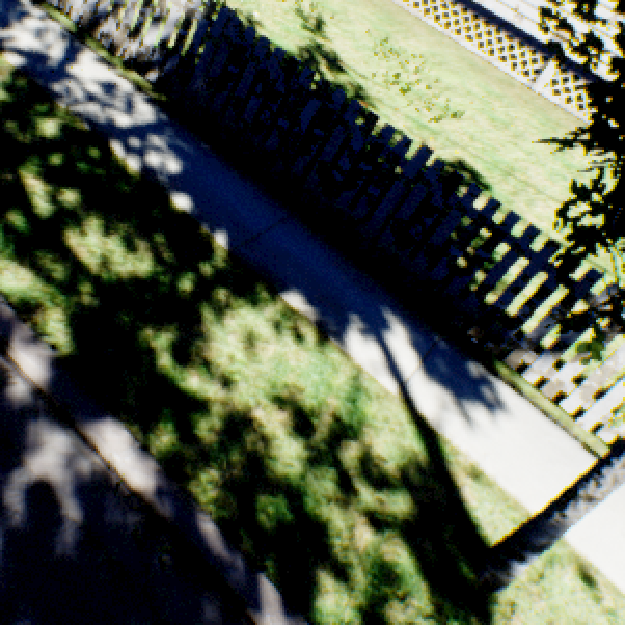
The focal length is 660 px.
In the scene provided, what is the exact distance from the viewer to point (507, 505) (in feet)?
17.1

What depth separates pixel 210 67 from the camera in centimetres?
680

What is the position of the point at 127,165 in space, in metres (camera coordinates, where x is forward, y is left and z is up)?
(5.81, 1.69, 1.35)

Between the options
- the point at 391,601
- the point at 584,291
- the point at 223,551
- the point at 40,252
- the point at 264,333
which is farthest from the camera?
the point at 584,291

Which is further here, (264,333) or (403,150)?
(403,150)

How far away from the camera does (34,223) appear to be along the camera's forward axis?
4782 millimetres

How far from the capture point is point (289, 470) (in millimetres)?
4462

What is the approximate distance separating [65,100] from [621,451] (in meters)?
5.34

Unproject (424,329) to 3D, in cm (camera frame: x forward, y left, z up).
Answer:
(625, -98, -10)

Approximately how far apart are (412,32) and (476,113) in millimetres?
3531

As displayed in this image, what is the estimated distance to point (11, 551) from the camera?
11.3ft

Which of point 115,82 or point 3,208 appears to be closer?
point 3,208

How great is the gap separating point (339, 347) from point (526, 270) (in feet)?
6.11

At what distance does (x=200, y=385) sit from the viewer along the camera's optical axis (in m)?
4.55

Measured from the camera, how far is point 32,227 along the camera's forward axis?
474 centimetres

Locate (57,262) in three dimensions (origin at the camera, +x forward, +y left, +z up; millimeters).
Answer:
(4637, 1841, 366)

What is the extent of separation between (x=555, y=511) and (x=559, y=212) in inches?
75.0

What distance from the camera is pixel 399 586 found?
4312mm

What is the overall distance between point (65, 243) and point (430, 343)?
128 inches

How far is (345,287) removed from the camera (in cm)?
612

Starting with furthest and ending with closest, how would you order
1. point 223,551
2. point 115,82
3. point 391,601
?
point 115,82 → point 391,601 → point 223,551

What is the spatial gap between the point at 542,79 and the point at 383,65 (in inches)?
196

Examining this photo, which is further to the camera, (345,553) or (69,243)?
(69,243)
